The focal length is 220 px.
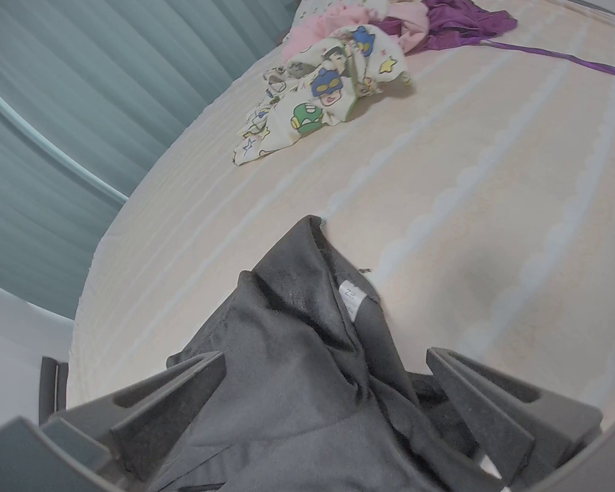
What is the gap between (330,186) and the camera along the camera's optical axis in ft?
0.693

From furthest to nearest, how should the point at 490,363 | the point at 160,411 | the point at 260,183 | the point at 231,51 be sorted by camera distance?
1. the point at 231,51
2. the point at 260,183
3. the point at 490,363
4. the point at 160,411

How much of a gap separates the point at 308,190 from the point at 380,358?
0.169m

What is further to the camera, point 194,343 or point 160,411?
point 194,343

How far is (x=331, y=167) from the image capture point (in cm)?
22.3

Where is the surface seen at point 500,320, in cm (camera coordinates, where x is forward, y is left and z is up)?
(9.6, -10.9, -4.3)

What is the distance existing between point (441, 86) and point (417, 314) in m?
0.259

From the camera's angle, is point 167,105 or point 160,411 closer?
point 160,411

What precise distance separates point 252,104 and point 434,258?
1.876 feet

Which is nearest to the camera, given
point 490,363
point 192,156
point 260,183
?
point 490,363

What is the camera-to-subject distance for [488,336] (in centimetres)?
9.6

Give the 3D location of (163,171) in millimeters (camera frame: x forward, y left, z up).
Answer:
(719, 541, 274)

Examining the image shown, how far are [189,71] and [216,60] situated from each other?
0.175 metres

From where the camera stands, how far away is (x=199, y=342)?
0.186 meters

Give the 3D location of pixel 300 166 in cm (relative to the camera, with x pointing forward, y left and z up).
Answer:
(25.2, 0.9, 9.3)

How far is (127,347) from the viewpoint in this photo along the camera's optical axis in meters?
0.304

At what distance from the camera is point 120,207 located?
4.200ft

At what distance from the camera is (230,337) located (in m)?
0.178

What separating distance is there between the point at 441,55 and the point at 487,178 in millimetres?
257

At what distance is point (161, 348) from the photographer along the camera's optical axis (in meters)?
0.244

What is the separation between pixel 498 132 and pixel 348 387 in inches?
9.13

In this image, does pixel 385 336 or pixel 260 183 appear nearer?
pixel 385 336

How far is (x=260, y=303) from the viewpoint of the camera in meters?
0.167
